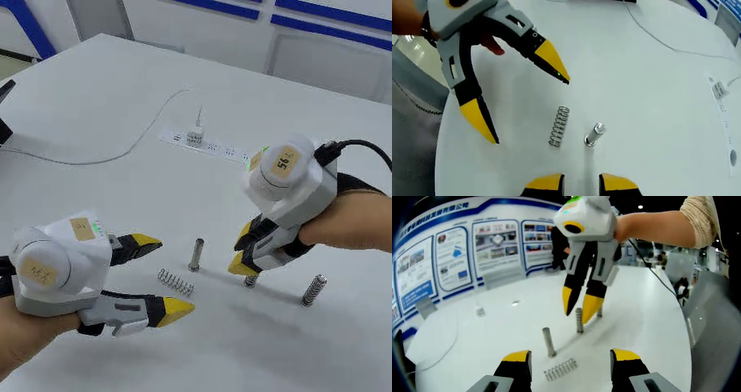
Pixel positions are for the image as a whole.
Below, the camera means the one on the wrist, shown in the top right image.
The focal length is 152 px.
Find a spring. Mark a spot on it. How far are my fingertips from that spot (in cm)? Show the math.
Where the fingertips would meet: pixel (586, 171), depth ~ 12.5 cm
Spring: pixel (558, 125), depth ~ 19.8 cm
Ahead = object depth - fingertip depth = 19.8 - 12.5 = 7.3 cm
Right of the fingertips ~ -3.5 cm
Down from the fingertips ~ -3.1 cm
Total distance = sqrt(ahead**2 + right**2 + down**2) = sqrt(7.3**2 + (-3.5)**2 + (-3.1)**2) = 8.7 cm
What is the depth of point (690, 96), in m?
0.255
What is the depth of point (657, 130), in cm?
21.3
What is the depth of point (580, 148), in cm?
19.0
